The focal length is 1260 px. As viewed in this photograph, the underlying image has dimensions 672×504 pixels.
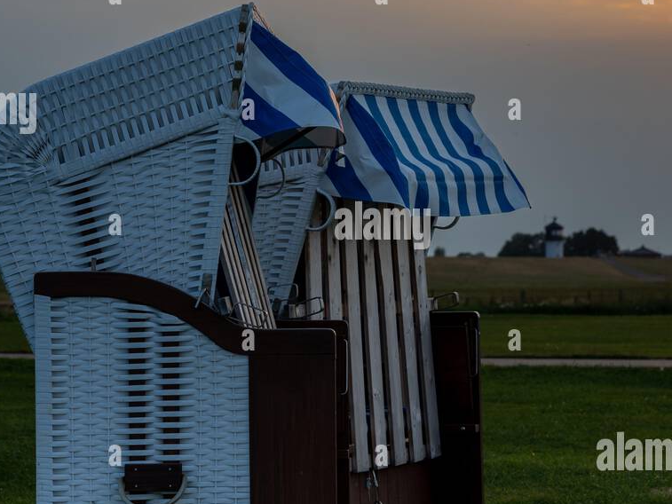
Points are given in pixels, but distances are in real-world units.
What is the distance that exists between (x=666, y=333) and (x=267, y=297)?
80.7 feet

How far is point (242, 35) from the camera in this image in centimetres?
477

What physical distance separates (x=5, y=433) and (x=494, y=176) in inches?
300

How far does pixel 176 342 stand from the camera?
4.76m

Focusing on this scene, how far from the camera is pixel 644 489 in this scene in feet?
32.4

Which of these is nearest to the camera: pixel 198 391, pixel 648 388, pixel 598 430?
pixel 198 391

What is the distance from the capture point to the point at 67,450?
15.9 feet

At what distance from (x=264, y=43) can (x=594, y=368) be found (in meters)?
14.6

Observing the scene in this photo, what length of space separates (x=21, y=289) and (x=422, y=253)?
145 inches

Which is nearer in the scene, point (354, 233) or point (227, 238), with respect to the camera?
point (227, 238)

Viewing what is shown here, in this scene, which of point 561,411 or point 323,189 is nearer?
point 323,189

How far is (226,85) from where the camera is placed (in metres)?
4.81

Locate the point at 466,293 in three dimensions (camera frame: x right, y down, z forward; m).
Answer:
(6.86, 2.17, 66.21)

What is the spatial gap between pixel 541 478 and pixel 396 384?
10.4 ft

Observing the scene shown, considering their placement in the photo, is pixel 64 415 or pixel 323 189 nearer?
pixel 64 415

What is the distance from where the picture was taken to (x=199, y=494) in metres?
4.76

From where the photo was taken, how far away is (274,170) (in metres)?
7.17

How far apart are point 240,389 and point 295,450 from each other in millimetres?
303

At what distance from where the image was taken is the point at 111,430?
4804 millimetres

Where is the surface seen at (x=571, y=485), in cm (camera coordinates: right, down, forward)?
(188, 187, 1002)

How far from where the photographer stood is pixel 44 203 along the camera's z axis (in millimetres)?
5021

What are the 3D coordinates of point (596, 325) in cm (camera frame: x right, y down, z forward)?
(682, 192, 3288)

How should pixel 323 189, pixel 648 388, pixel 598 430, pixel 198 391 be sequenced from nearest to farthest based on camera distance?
1. pixel 198 391
2. pixel 323 189
3. pixel 598 430
4. pixel 648 388
